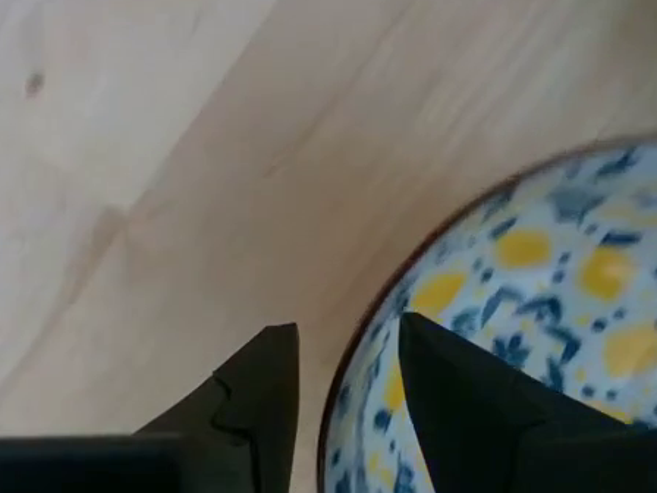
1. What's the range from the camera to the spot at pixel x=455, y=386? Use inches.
3.0 in
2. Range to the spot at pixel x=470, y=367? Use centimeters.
7.7 cm
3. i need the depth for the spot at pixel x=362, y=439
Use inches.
4.8 in
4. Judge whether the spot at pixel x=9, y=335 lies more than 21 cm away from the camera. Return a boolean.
false
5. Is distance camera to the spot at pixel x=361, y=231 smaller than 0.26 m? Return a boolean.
true
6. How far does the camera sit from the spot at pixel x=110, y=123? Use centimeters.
12.3 cm
